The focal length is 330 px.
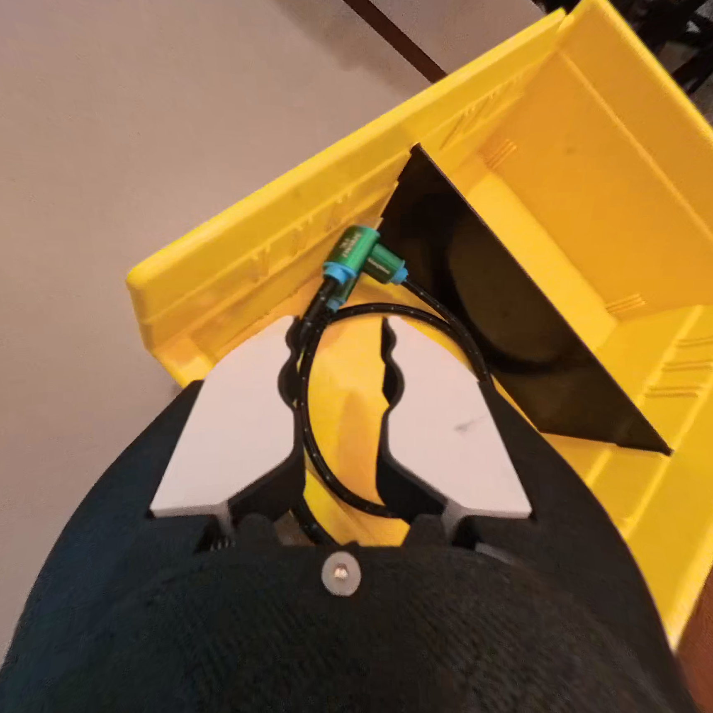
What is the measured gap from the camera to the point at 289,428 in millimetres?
78

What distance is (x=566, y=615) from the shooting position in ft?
0.163

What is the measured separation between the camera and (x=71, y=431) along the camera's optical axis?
165 millimetres

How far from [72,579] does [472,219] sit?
18.1 centimetres

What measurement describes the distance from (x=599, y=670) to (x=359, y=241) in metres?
0.156

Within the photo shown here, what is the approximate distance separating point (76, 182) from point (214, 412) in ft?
0.646

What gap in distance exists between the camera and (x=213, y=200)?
0.666ft

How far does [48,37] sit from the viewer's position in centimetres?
18.6

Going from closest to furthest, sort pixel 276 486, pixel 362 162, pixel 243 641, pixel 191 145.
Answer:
pixel 243 641 → pixel 276 486 → pixel 362 162 → pixel 191 145

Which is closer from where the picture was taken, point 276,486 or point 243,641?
point 243,641

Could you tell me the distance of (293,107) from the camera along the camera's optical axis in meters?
0.230

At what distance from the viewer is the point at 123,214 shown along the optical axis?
0.186 meters

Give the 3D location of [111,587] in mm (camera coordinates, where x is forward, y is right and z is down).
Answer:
(52, -38, 36)

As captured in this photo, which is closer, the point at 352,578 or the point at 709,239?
the point at 352,578

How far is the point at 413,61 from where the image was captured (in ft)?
0.882

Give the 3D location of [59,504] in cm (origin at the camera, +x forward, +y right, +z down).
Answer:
(16.0, -14.5, 7.1)

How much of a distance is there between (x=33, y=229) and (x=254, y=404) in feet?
0.629

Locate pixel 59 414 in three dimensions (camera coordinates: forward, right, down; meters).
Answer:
(0.164, -0.151, 0.029)

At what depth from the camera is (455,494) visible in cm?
6.8

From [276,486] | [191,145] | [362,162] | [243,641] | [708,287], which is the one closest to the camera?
[243,641]

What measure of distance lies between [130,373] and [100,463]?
0.047 m

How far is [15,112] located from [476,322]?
0.298m

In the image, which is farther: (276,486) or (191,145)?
(191,145)
